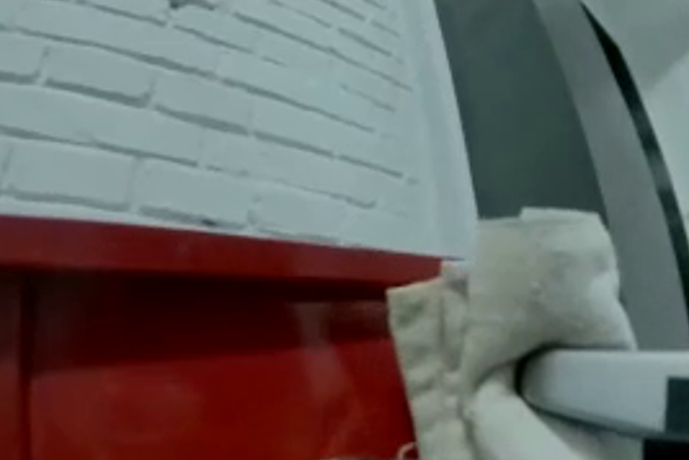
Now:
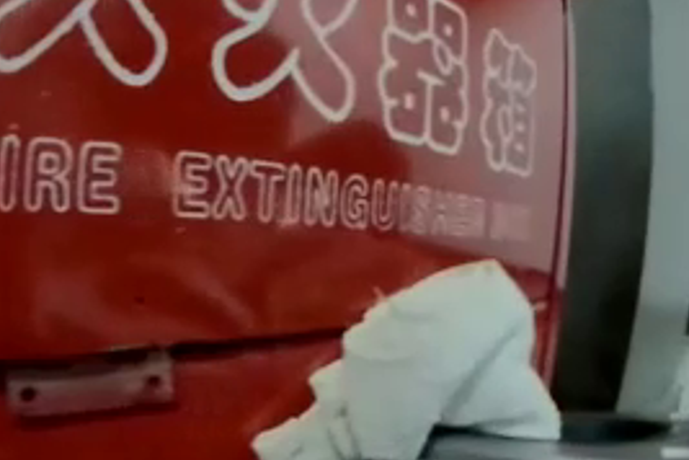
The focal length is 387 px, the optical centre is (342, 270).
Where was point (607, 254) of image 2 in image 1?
hidden
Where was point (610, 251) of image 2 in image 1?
hidden
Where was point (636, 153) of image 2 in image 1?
hidden
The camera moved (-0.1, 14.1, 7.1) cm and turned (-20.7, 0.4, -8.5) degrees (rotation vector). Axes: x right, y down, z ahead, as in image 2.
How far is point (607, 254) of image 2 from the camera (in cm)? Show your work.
In image 1: hidden, so can't triangulate
Depth by eye ≈ 38.3 cm
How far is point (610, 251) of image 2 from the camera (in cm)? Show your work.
In image 1: hidden, so can't triangulate
Depth by eye ≈ 38.0 cm
